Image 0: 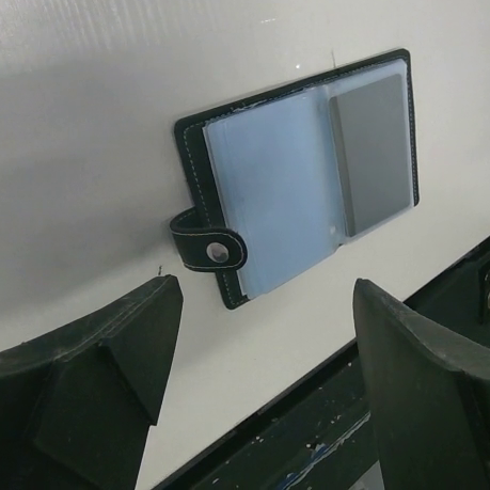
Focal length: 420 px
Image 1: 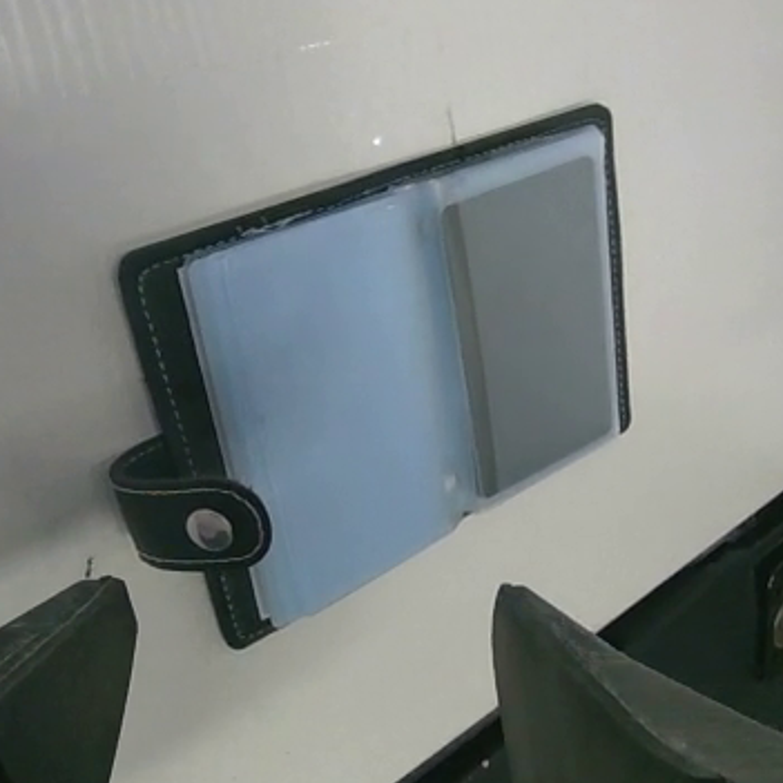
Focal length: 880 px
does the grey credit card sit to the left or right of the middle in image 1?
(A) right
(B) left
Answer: A
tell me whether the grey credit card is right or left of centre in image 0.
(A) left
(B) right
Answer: B
